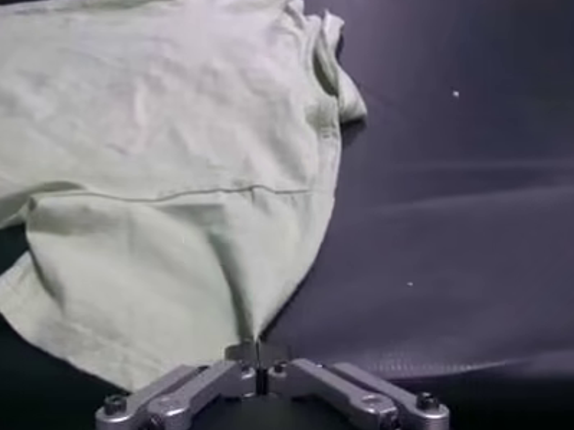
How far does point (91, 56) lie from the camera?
447mm

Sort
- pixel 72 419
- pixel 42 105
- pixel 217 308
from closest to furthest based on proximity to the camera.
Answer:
pixel 72 419 → pixel 217 308 → pixel 42 105

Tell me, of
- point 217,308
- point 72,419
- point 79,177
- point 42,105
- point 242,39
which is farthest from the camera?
point 242,39

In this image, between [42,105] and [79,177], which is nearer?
[79,177]

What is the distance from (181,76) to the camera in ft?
1.38

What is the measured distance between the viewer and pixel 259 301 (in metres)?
0.24

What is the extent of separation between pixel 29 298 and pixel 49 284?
1.3cm

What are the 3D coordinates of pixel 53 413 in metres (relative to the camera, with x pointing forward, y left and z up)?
(0.208, 0.111, -0.094)

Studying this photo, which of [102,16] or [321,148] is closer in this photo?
[321,148]

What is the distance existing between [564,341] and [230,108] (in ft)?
0.90

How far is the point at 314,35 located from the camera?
473 millimetres

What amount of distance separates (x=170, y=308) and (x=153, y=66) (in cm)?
27.1

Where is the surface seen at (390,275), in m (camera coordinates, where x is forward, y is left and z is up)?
(0.270, -0.056, -0.034)

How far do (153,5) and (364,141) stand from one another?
338mm

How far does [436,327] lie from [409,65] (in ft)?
0.94

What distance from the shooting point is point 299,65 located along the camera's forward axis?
43.6 cm

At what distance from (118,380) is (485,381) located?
17.2 cm

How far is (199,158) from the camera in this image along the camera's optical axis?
13.23 inches

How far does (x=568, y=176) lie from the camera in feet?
1.12

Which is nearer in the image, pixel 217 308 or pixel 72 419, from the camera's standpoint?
pixel 72 419

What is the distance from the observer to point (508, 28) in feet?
1.70

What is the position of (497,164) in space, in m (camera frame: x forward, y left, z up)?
(0.349, -0.144, 0.034)

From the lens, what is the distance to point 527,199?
1.056ft
